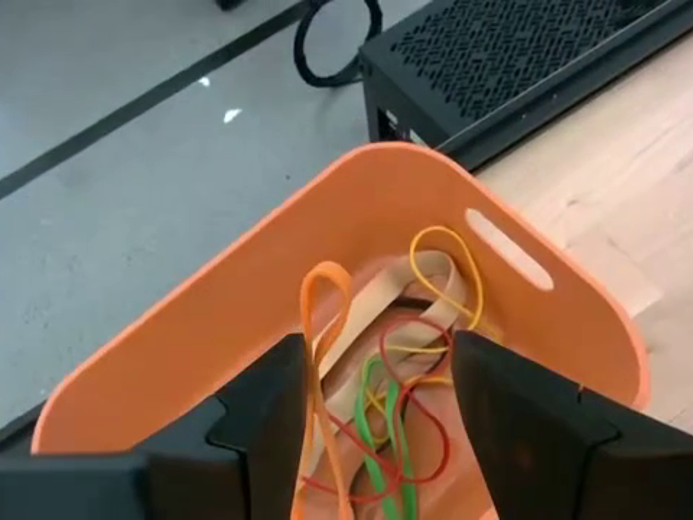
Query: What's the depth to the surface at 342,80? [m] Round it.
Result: Looks like 1.32 meters.
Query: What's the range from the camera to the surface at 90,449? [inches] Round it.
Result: Somewhere near 7 inches.
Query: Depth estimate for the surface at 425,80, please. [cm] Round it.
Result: I'd estimate 64 centimeters.
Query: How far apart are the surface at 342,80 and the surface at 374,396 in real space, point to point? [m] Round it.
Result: My estimate is 1.23 meters.
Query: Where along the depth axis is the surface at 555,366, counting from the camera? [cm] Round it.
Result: 21 centimeters.
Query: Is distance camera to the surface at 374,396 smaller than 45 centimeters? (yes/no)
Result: Yes
